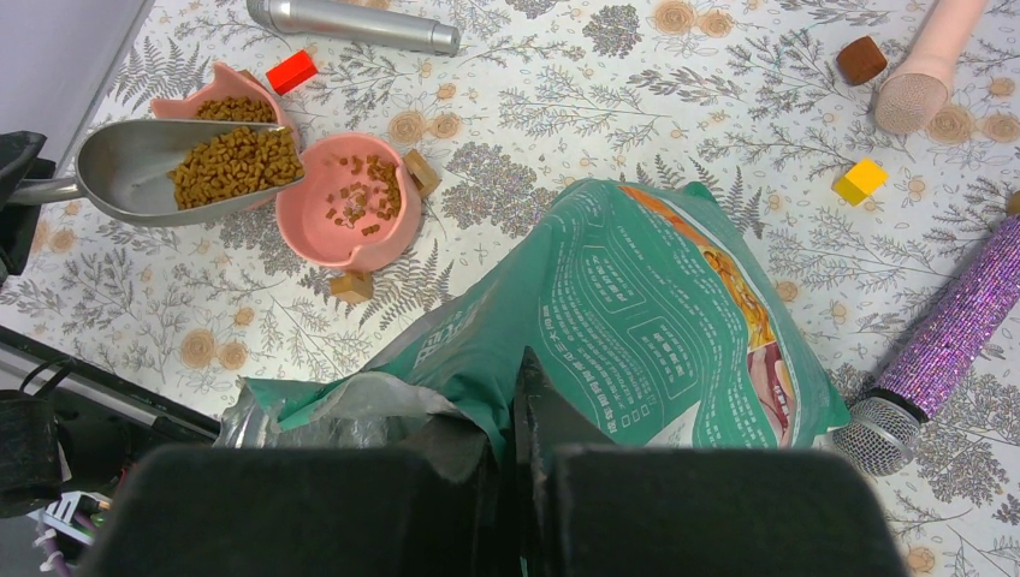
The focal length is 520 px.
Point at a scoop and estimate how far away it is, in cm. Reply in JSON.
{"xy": [132, 150], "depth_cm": 36.4}
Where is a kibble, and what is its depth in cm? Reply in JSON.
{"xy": [245, 162], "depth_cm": 38.5}
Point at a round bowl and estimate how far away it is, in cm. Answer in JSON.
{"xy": [334, 245], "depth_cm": 48.5}
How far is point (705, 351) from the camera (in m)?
0.219
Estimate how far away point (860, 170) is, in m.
0.429
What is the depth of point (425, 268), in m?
0.495
